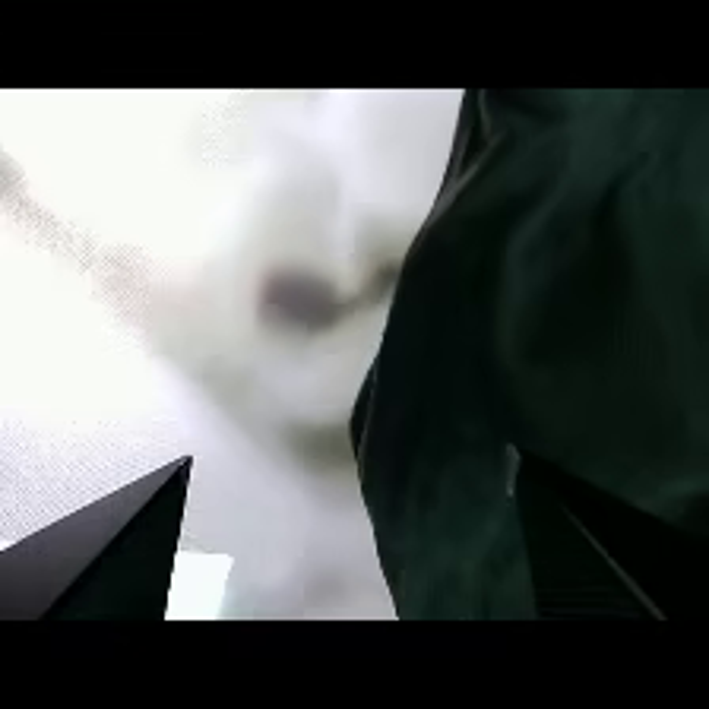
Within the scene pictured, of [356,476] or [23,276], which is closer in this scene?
[23,276]

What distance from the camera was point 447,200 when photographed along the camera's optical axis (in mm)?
187

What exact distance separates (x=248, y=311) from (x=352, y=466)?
0.194 ft

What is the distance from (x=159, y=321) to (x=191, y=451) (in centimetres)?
3.6

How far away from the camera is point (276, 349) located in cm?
18.7

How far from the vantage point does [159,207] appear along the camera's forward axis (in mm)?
161

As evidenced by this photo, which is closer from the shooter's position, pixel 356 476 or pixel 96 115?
pixel 96 115

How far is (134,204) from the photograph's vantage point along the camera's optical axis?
0.16m

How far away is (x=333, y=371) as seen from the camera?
0.20 meters

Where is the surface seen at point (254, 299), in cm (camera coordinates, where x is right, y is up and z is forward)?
(-1.8, 1.6, 17.9)

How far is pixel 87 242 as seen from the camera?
0.515 feet

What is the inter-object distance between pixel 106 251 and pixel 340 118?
5.9 centimetres

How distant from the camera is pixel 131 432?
0.586 feet

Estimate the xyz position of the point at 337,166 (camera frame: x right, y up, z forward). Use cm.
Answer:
(0.2, 4.6, 17.4)

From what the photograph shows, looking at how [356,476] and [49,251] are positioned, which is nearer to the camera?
[49,251]

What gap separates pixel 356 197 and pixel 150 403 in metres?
0.07

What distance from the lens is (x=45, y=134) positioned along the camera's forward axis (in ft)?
0.48

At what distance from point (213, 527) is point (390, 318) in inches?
2.83

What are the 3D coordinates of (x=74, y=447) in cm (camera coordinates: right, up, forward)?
(-5.8, -1.9, 17.4)

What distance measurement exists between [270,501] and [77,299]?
0.08m

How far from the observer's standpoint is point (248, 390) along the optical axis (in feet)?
0.62
